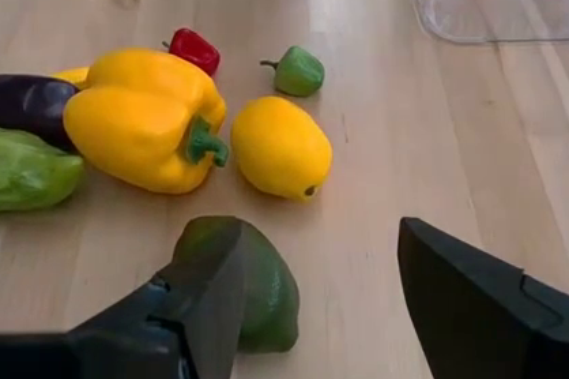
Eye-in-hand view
If the yellow pepper near (144, 115) were pushed to the left in the image, would it end up nearer the photo's centre?
=> No
Split the photo with one vertical cut so the yellow pepper near (144, 115) and the green avocado near (268, 333) land in different parts: is the green avocado near (268, 333) in the left or right part?
=> Right
